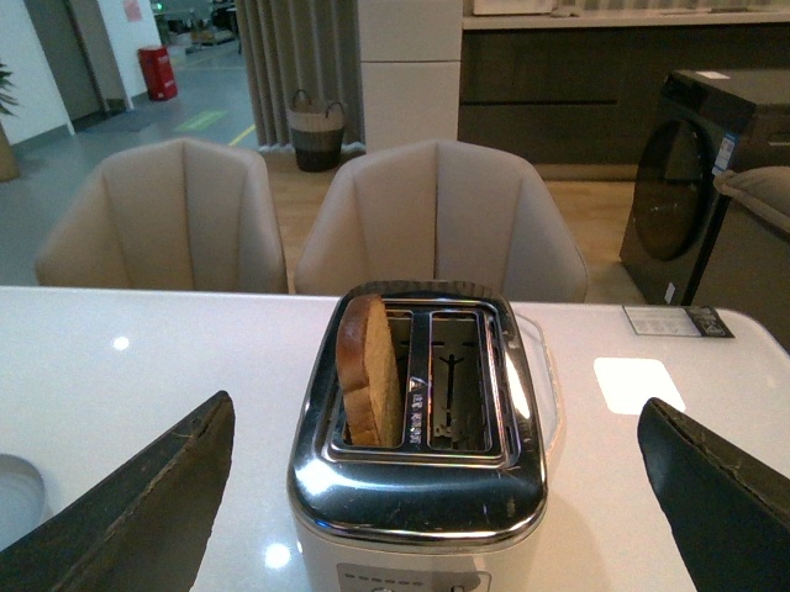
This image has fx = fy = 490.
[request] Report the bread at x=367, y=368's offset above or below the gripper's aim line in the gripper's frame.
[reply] Down by 12.1 cm
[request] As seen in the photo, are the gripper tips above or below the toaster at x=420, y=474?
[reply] Above
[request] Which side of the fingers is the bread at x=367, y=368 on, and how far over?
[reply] Left by 2.6 cm
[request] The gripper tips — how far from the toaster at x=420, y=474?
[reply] Approx. 19.3 cm
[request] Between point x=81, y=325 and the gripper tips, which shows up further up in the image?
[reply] Point x=81, y=325
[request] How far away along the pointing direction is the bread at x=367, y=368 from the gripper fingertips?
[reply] Approx. 17.1 cm
